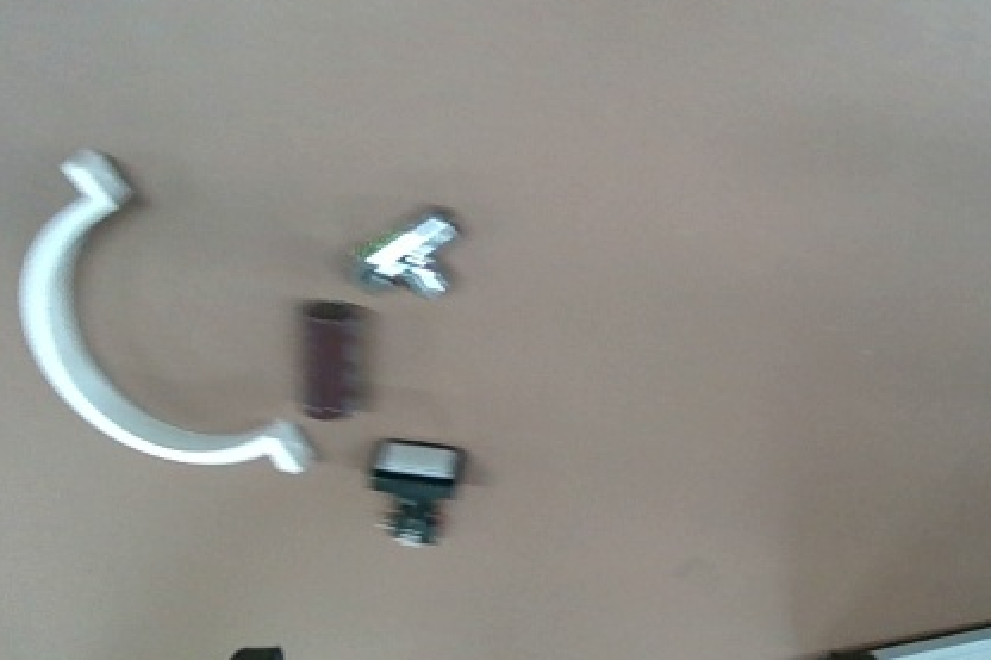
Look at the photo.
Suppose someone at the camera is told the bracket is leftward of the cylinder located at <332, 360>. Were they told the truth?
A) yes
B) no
A
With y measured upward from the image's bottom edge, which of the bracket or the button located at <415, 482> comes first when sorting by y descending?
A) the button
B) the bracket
B
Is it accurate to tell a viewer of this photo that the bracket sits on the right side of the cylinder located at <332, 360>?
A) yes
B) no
B
